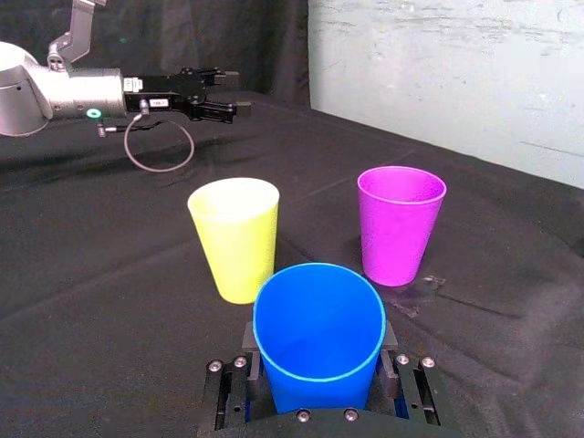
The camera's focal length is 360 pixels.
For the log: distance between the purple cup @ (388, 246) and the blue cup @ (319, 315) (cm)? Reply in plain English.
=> As the crow flies, the purple cup @ (388, 246) to the blue cup @ (319, 315) is 10.2 cm.
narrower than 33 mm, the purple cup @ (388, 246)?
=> Nope.
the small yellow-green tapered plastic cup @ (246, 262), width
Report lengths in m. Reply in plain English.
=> A grasp on the small yellow-green tapered plastic cup @ (246, 262) requires a jaw opening of about 0.051 m.
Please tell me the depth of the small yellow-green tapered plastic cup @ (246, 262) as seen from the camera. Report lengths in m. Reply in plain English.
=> From the viewpoint of this photo, the small yellow-green tapered plastic cup @ (246, 262) is 0.250 m away.
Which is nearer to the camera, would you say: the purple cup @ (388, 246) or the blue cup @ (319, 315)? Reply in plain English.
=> Comparing how far the purple cup @ (388, 246) and the blue cup @ (319, 315) are from the camera, the nearer is the blue cup.
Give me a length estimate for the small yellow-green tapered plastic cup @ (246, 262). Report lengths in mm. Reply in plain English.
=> The estimate for the length of the small yellow-green tapered plastic cup @ (246, 262) is 96 mm.
